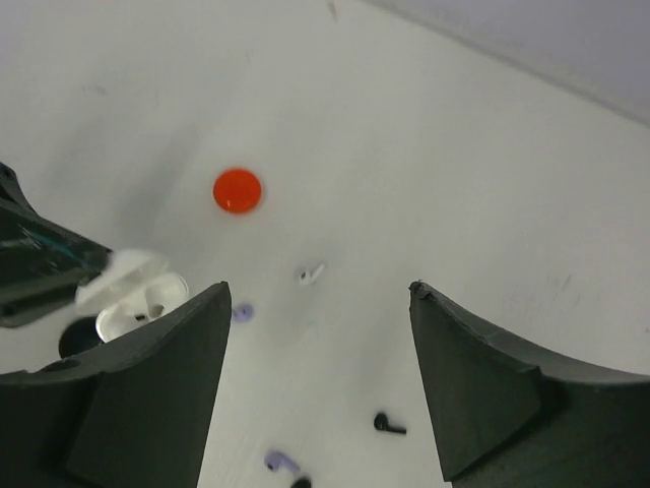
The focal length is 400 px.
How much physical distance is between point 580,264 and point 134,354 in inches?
18.44

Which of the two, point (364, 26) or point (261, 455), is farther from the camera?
point (364, 26)

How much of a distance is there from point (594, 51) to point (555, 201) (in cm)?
17.2

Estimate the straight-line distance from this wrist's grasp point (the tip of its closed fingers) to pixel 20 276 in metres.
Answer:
0.138

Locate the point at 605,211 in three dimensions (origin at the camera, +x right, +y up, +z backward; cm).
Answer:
(31.9, 3.8, -44.5)

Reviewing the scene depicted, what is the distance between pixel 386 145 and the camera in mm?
448

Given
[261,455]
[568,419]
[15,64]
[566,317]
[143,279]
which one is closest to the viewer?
[568,419]

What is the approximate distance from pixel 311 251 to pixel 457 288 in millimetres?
156

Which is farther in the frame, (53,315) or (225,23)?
(225,23)

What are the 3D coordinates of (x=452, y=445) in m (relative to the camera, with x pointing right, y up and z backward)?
(0.033, -0.052, -0.102)

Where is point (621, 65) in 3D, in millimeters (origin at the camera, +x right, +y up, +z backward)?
(331, 200, -438)

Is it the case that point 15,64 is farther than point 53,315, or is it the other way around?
point 15,64

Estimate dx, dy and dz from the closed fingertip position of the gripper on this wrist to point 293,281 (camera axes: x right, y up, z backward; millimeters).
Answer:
(-30, -19, -252)

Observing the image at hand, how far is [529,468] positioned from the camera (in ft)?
0.226

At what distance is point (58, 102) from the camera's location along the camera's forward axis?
17.13 inches

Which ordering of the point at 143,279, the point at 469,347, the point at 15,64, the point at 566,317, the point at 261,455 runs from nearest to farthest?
the point at 469,347, the point at 143,279, the point at 261,455, the point at 566,317, the point at 15,64

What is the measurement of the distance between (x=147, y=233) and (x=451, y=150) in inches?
13.50

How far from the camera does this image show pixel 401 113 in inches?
18.13

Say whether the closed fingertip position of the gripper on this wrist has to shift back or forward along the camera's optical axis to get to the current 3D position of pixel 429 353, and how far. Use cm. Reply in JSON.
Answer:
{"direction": "back", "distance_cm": 2.7}

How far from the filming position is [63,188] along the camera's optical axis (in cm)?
41.0

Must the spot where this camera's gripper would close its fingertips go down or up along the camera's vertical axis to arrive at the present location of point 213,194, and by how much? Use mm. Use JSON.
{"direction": "up", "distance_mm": 68}

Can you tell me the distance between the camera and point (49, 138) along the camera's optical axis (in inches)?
16.65

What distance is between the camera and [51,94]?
437 millimetres

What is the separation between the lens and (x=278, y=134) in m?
0.443

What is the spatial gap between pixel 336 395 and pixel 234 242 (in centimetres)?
18.2

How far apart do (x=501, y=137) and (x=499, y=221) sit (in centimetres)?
10.4

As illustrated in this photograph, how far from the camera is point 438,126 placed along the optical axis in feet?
1.507
